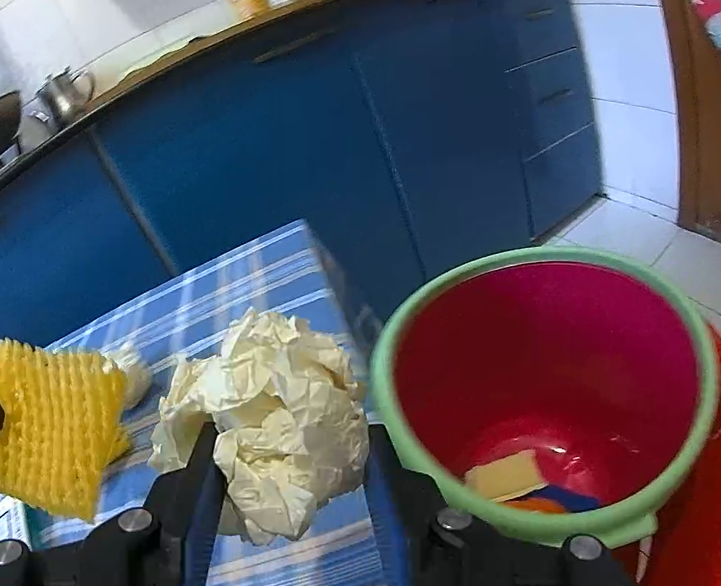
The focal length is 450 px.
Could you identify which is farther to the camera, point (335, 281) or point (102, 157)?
point (102, 157)

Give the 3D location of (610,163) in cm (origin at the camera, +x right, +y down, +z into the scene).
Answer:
(81.2, -41.9, 122.0)

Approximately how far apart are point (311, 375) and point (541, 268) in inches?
12.38

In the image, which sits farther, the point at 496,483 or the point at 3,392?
the point at 496,483

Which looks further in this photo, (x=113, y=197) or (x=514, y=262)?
(x=113, y=197)

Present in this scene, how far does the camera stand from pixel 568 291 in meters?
0.364

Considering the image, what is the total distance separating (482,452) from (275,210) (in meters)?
0.541

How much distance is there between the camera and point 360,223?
887 mm

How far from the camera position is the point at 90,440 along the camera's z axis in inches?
6.14

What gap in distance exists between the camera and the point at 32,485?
136 mm

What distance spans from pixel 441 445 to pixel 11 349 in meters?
0.389

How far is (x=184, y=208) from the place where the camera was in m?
0.698

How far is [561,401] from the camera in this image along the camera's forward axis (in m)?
0.442

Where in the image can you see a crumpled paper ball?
[278, 415]

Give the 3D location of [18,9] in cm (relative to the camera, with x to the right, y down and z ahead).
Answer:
(-83.9, -77.6, 71.5)

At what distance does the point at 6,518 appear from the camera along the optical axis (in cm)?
23.7

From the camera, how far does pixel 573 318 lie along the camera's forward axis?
1.231 feet

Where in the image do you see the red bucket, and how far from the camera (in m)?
(538, 262), 0.366 m

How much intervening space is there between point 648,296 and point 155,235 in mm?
700
